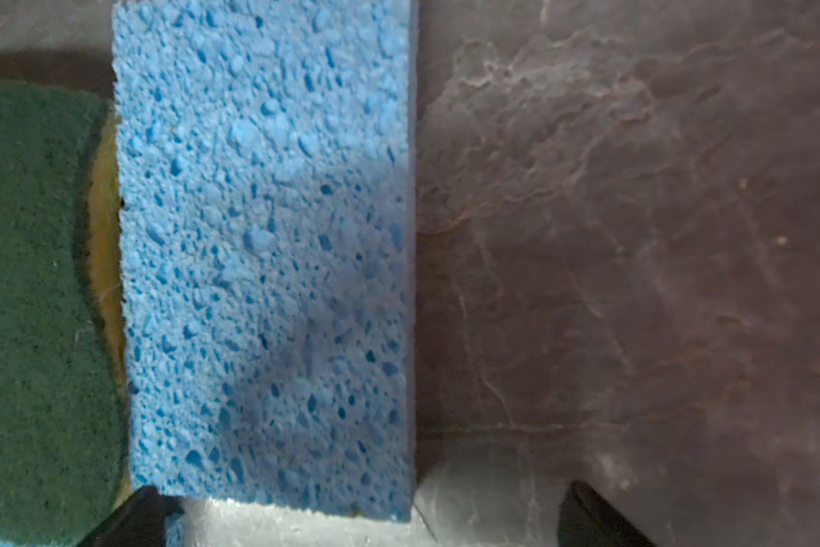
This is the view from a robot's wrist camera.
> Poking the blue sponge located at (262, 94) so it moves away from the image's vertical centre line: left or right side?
right
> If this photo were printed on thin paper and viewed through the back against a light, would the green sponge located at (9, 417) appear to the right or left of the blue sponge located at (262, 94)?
right
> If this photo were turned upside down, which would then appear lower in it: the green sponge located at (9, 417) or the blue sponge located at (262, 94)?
the blue sponge
